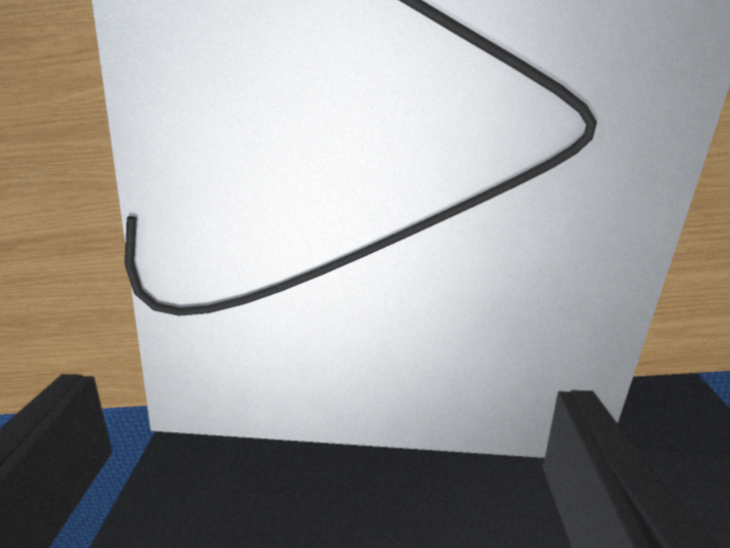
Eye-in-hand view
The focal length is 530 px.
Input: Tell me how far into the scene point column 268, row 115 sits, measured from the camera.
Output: 314 millimetres or so.
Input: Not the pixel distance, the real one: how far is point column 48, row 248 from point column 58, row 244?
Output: Roughly 8 millimetres.
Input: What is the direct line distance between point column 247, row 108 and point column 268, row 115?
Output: 13 millimetres or so.
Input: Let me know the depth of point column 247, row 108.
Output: 312 millimetres or so.
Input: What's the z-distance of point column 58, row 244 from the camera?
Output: Its depth is about 353 millimetres.
